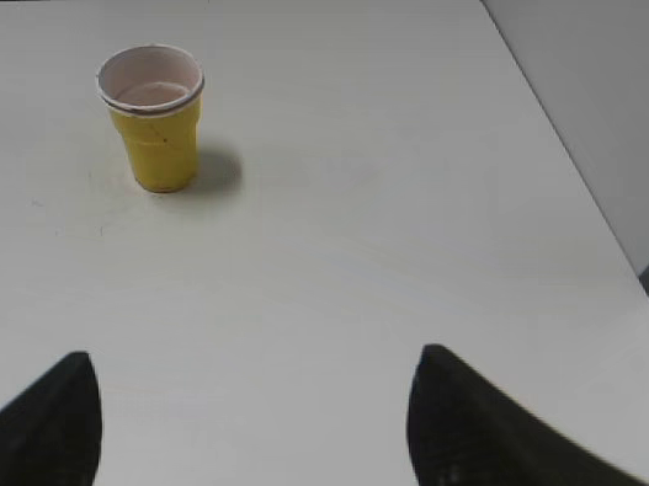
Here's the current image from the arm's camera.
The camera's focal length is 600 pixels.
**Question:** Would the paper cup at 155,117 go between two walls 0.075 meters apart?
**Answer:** yep

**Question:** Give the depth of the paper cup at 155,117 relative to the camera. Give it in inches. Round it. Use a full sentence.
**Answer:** In camera coordinates, the paper cup at 155,117 has a depth of 15 inches.

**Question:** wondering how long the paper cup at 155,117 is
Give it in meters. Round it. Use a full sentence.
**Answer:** The longest visible dimension of the paper cup at 155,117 is 0.10 meters.

